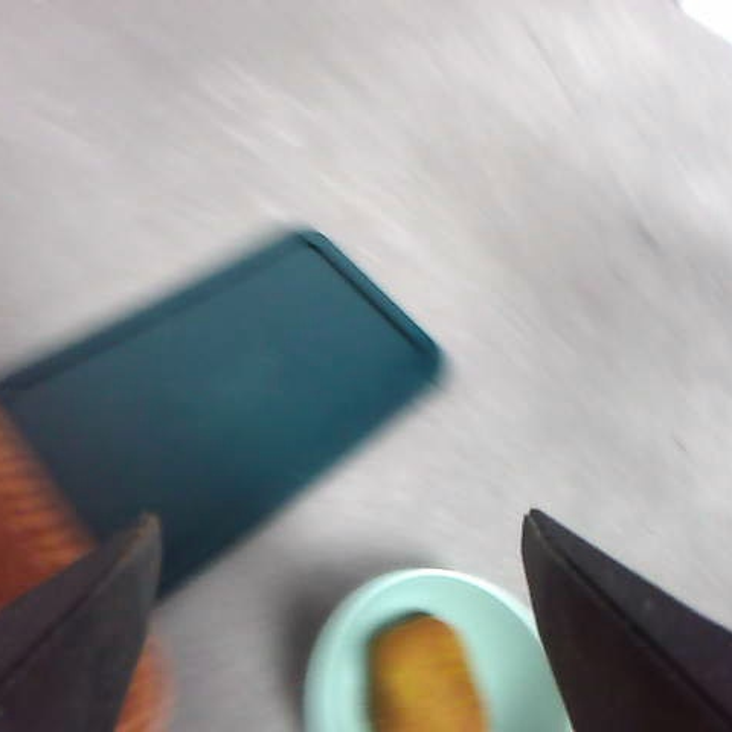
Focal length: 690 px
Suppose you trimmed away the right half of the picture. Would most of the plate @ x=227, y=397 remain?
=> Yes
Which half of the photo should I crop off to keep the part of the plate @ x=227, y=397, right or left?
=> Right
